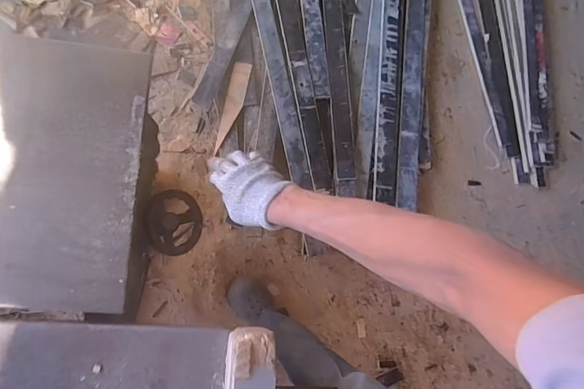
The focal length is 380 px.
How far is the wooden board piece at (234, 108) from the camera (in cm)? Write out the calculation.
Opposite edges: (238, 61), (215, 156)
Physical size ~ 33.8 cm
Size in the image = sqrt((238 - 215)**2 + (156 - 61)**2) = 98 px
Distance = focal length * physical size / size in the image = 380 * 33.8 / 98 = 131.1 cm
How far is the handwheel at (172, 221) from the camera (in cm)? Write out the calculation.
Opposite edges: (173, 189), (173, 256)
Physical size ~ 12.5 cm
Size in the image = 256 - 189 = 67 px
Distance = focal length * physical size / size in the image = 380 * 12.5 / 67 = 70.9 cm
